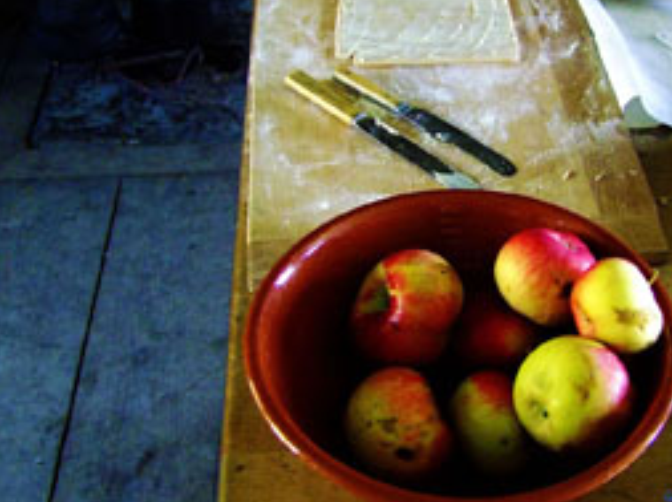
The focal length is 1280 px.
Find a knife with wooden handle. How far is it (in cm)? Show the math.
Position in the image: (375, 128)
Edge pixels: (288, 75), (474, 189)
Apparent span = √((474 - 288)² + (189 - 75)²) = 218 px
True span ≈ 19.2 cm
Distance from the camera = focal length × true span / apparent span = 1280 × 19.2 / 218 = 112.7 cm
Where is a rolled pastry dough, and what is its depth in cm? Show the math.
Position in the image: (426, 19)
Edge pixels: (336, 19), (511, 22)
Apparent span = √((511 - 336)² + (22 - 19)²) = 175 px
True span ≈ 17.1 cm
Distance from the camera = focal length × true span / apparent span = 1280 × 17.1 / 175 = 125.1 cm
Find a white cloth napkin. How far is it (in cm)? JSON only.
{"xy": [665, 25], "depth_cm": 123.6}
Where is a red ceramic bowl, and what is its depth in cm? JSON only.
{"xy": [328, 362], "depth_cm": 85.1}
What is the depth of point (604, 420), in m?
0.760
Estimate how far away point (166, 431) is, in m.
1.510
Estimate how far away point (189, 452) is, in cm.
148.5
